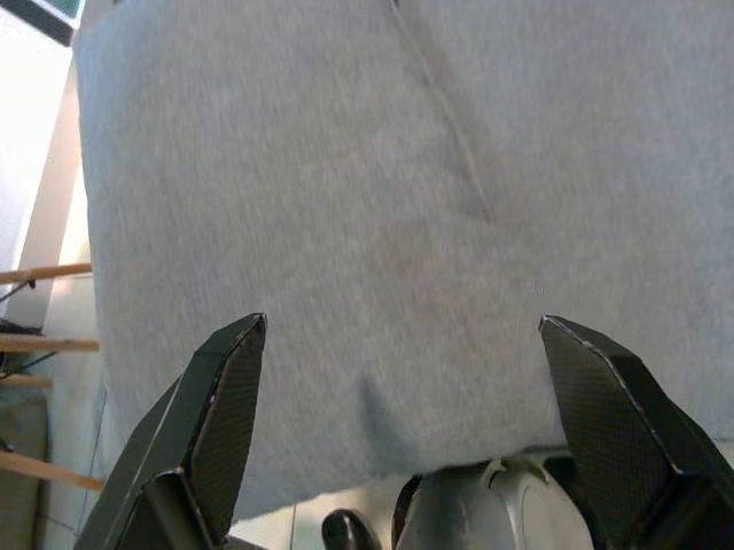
depth to the point at (318, 119):
21.3 cm
farther one between the point at (452, 242) and the point at (654, 382):
the point at (452, 242)
the point at (173, 324) range from camera:
20.6 cm
